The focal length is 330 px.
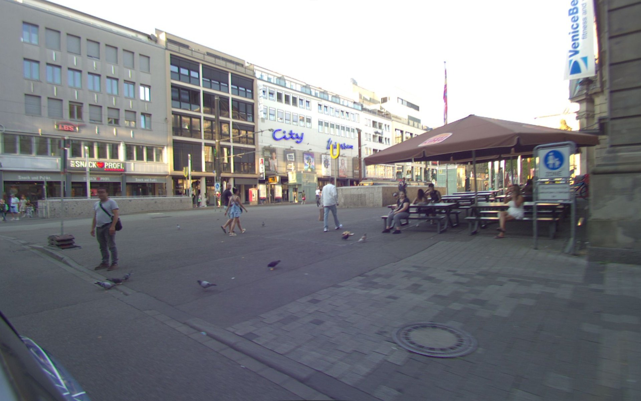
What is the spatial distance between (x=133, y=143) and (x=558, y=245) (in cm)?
4005

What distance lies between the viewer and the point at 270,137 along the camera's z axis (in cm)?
5220

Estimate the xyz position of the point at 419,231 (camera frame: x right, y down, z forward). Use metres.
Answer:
(3.24, 0.96, 10.43)

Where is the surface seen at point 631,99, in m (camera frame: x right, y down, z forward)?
(5.31, -1.63, 5.61)

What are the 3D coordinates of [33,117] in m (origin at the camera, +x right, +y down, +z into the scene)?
(-25.93, -7.29, 30.57)

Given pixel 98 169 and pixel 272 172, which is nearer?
pixel 98 169

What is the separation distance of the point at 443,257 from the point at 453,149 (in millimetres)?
3115

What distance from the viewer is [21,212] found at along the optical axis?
27724 millimetres

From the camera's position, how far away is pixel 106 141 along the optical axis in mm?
35225

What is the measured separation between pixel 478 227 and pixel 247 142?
1699 inches

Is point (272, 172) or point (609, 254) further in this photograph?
point (272, 172)

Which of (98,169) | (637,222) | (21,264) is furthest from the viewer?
(98,169)

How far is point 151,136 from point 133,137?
1989mm

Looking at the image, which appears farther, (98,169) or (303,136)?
(303,136)

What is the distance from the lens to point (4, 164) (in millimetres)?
29130

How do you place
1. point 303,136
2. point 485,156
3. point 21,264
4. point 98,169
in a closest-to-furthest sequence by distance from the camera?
point 21,264, point 485,156, point 98,169, point 303,136

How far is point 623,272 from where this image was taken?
5219 millimetres

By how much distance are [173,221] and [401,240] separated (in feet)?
44.4

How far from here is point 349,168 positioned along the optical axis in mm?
67822

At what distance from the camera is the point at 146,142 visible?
125ft

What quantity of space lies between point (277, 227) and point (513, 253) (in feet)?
27.7

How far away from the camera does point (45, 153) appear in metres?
38.7

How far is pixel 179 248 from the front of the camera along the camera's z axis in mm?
9096
